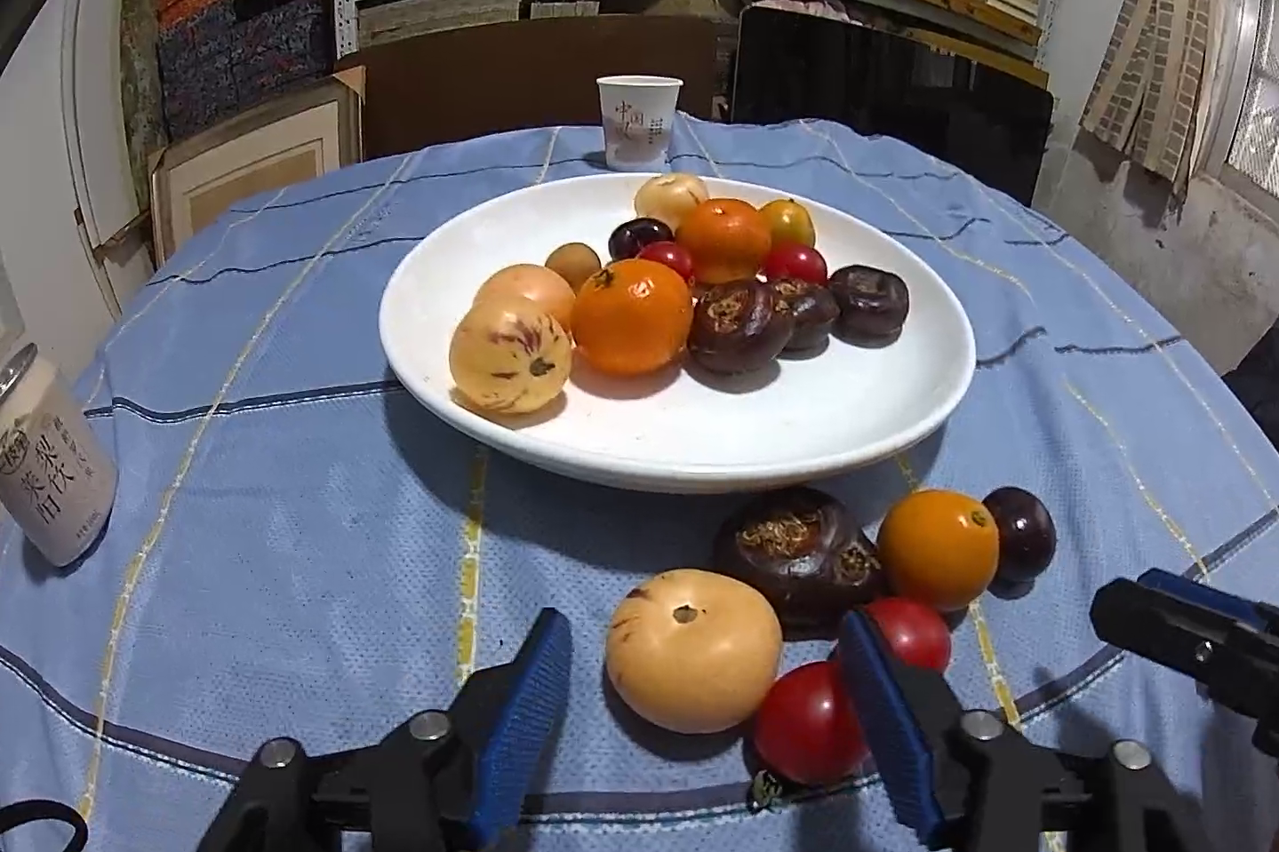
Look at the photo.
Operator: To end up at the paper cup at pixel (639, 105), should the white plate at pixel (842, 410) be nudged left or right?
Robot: Left
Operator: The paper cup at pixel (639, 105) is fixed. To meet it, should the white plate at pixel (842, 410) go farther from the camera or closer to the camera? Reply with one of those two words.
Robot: Farther
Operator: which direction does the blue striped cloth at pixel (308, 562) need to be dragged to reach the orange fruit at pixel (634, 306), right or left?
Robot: Right
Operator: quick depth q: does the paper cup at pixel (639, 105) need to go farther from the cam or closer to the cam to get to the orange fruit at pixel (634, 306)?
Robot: Closer
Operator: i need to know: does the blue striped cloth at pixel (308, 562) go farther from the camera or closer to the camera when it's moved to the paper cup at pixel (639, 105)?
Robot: Farther
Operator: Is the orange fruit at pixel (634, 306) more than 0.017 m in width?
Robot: Yes
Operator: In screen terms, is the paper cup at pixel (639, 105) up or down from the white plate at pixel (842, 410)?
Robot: Up
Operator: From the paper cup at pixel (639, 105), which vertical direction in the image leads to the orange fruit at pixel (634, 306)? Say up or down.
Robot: Down
